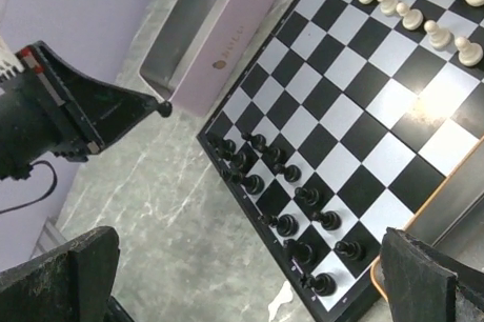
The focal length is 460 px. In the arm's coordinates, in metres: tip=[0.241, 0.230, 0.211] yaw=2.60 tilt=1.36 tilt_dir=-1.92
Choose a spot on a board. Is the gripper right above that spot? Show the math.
Board: at (370, 105)
Where the gripper would land: (467, 309)
Gap right in the image ≈ -0.044 m
Gap up in the image ≈ 0.163 m
Image right, in the arm's axes = (cos(yaw), sin(yaw)) = (cos(2.60), sin(2.60)) = (-0.857, 0.516)
Image up, in the arm's axes = (-sin(yaw), cos(yaw)) = (-0.516, -0.857)
Move = gap right × image right + gap up × image up = -0.044 × (-0.857, 0.516) + 0.163 × (-0.516, -0.857) = (-0.046, -0.162) m
New position = tip + move = (0.241, 0.230) + (-0.046, -0.162) = (0.195, 0.068) m
Distance to move = √((-0.046)² + (-0.162)²) = 0.168 m
Lined up (within 0.02 m)? 0.168 ≥ 0.02, so no
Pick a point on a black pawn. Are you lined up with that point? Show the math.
Black pawn: at (348, 249)
Where the gripper would land: (467, 309)
Gap right in the image ≈ -0.069 m
Gap up in the image ≈ 0.046 m
Image right, in the arm's axes = (cos(yaw), sin(yaw)) = (cos(2.60), sin(2.60)) = (-0.857, 0.516)
Image up, in the arm's axes = (-sin(yaw), cos(yaw)) = (-0.516, -0.857)
Move = gap right × image right + gap up × image up = -0.069 × (-0.857, 0.516) + 0.046 × (-0.516, -0.857) = (0.035, -0.075) m
New position = tip + move = (0.241, 0.230) + (0.035, -0.075) = (0.276, 0.155) m
Distance to move = √(0.035² + (-0.075)²) = 0.083 m
Lined up (within 0.02 m)? 0.083 ≥ 0.02, so no
